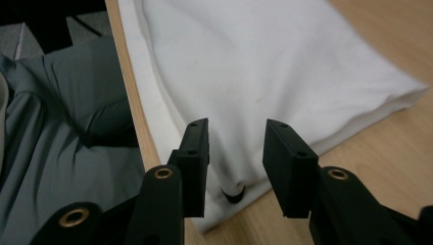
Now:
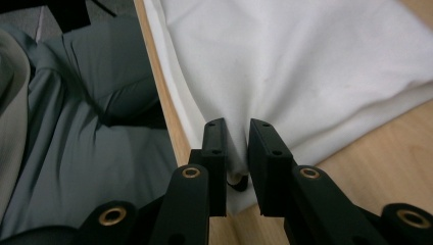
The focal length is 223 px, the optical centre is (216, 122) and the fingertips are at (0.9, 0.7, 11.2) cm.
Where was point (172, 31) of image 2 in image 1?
[157, 58]
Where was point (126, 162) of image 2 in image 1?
[105, 184]
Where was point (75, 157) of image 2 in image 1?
[53, 181]
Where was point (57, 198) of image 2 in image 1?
[34, 224]
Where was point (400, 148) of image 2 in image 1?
[349, 166]
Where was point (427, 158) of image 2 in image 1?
[370, 175]
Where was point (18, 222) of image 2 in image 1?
out of view
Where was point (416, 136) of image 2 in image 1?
[362, 155]
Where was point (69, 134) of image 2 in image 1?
[48, 156]
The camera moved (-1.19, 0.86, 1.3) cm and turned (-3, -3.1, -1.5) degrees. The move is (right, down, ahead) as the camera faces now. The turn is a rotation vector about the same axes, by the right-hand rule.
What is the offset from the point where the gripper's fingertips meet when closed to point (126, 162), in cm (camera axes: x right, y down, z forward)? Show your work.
Same point in image 1: (105, 184)
Lens distortion: small
With the camera's turn undone = (105, 184) rotated by (3, 3.1, 1.5) degrees = (120, 168)
Parallax in x = 120 - 126 = -6 px, too small to triangulate
Depth ≈ 23.4 cm
Right of the camera = (x - centre x) × depth / focal length = (126 - 216) × 23.4 / 223 = -9.4 cm
Down from the camera = (y - centre y) × depth / focal length = (162 - 122) × 23.4 / 223 = 4.2 cm
Offset = (right, down, depth) - fingertips = (-9.4, 4.2, 23.4) - (0.9, 0.7, 11.2) = (-10.3, 3.5, 12.2) cm
Between the fingers? no
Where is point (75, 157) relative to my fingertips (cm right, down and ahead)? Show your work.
Same point in image 1: (53, 181)
Lens distortion: small
With the camera's turn undone = (53, 181) rotated by (3, 3.1, 1.5) degrees = (71, 163)
Parallax in y = 163 - 157 = 6 px, too small to triangulate
Depth ≈ 24.4 cm
Right of the camera ≈ -15.6 cm
Down from the camera ≈ 3.9 cm
Offset = (right, down, depth) - fingertips = (-15.6, 3.9, 24.4) - (0.9, 0.7, 11.2) = (-16.5, 3.2, 13.2) cm
Between the fingers? no
